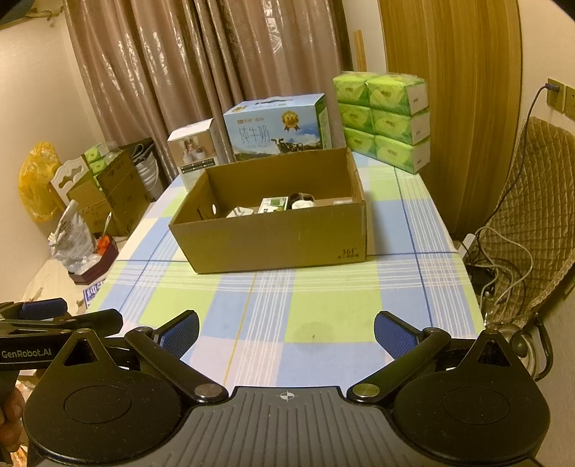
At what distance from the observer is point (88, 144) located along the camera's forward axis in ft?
5.122

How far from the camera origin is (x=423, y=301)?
0.380 meters

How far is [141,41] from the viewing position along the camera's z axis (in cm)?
112.8

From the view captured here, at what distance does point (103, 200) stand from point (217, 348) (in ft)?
3.788

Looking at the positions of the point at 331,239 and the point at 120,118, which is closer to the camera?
the point at 331,239

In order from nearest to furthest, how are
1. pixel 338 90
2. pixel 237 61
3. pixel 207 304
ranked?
pixel 207 304
pixel 338 90
pixel 237 61

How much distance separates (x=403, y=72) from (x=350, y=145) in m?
0.292

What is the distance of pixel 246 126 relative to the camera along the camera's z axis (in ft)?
2.255

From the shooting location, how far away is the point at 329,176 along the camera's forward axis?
1.890 feet

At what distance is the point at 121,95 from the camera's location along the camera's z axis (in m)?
1.400

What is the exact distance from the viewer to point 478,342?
67 millimetres

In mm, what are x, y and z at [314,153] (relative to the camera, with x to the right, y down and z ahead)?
(58, -200, 541)

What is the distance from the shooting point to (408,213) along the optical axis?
0.534 metres

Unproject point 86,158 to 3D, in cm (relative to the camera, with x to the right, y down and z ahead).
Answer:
(-122.8, -55.0, 124.1)

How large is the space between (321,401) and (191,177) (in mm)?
805

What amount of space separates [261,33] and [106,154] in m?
1.126

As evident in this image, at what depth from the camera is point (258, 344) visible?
1.266ft

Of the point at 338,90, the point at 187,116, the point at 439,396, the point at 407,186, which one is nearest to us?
the point at 439,396

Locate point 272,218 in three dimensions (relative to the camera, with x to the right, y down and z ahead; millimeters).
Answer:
(-22, -45, 409)

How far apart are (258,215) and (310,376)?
9.62 inches

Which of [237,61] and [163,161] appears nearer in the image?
[237,61]

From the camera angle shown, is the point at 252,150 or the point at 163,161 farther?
the point at 163,161

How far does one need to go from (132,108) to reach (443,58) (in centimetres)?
185.4
